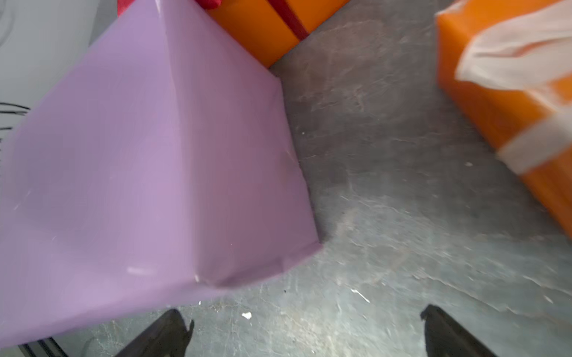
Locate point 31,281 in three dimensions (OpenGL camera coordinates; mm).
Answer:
(-167, -63, -174)

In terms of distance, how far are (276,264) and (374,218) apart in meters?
0.089

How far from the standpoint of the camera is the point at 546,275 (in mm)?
141

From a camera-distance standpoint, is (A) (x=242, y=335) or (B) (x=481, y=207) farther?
(A) (x=242, y=335)

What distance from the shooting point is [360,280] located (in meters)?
0.196

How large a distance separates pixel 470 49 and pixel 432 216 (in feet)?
0.355

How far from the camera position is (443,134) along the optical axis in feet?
0.584

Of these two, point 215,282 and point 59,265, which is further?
point 59,265

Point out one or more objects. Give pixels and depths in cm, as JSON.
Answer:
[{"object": "lilac box", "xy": [149, 173], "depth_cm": 13.0}, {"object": "small orange cube", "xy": [569, 131], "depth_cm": 8.9}]

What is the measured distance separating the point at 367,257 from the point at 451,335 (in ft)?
0.404

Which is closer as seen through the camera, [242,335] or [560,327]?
[560,327]

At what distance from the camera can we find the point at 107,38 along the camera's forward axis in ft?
0.557

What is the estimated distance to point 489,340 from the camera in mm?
151

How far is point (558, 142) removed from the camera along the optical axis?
9.3cm

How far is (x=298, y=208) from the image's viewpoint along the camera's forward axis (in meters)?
0.202

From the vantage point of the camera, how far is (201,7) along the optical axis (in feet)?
0.586

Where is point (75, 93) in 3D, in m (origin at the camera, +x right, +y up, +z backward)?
(-0.144, 0.055, -0.181)

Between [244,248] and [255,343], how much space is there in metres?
0.152
